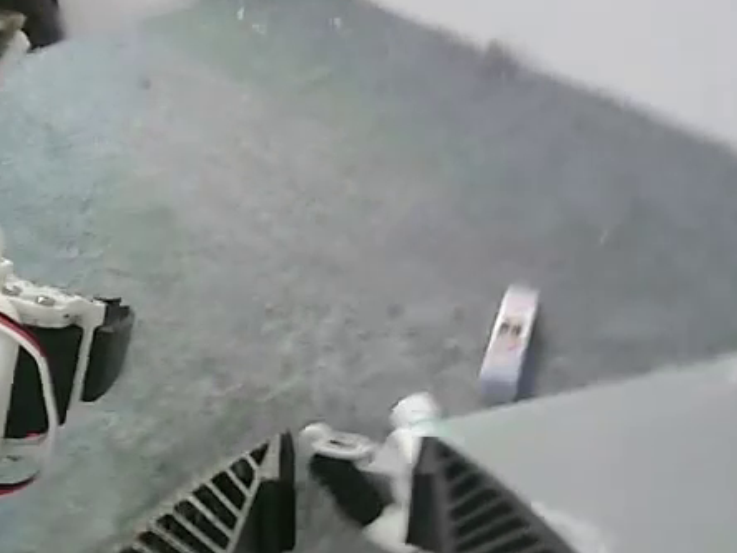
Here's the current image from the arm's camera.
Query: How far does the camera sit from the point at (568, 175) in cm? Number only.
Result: 48.7
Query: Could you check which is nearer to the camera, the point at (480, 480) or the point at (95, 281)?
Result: point at (480, 480)
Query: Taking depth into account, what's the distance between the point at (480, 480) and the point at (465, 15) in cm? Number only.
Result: 58.6
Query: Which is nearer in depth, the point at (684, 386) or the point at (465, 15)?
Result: point at (684, 386)
